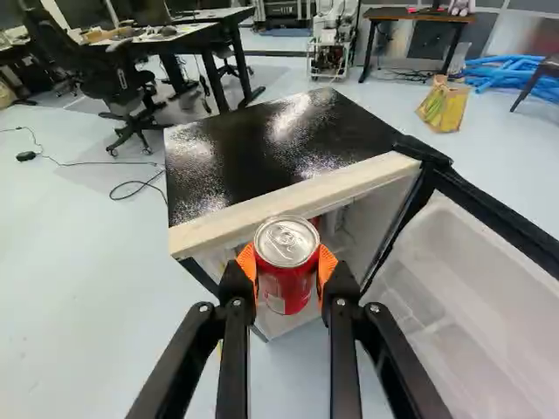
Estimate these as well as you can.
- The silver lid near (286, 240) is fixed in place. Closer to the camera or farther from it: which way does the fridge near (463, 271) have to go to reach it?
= closer
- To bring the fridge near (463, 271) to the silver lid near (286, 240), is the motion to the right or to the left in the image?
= left
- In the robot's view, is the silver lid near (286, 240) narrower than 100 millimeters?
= Yes.
